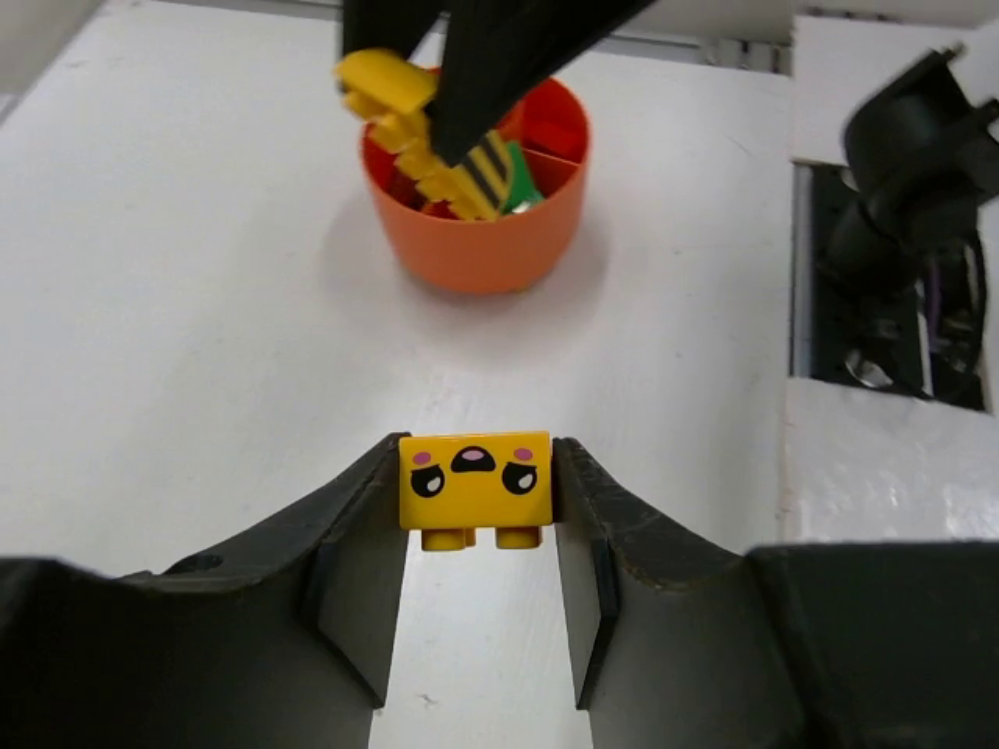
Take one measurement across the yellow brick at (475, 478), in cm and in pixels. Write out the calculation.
Actual size: about 1.9 cm
Edge pixels: (474, 434), (477, 528)
Apparent size = sqrt((477 - 474)^2 + (528 - 434)^2) = 94 px
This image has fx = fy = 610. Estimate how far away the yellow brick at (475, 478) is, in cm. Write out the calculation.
Depth = focal length * actual size / apparent size = 610 * 1.9 / 94 = 12.3 cm
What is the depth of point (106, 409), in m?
0.415
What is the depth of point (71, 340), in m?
0.441
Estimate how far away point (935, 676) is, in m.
0.029
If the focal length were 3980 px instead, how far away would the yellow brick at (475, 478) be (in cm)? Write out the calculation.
Depth = focal length * actual size / apparent size = 3980 * 1.9 / 94 = 80.4 cm
